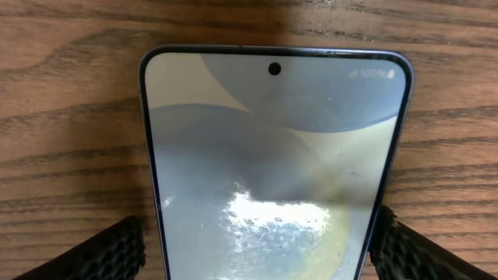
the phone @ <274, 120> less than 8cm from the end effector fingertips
yes
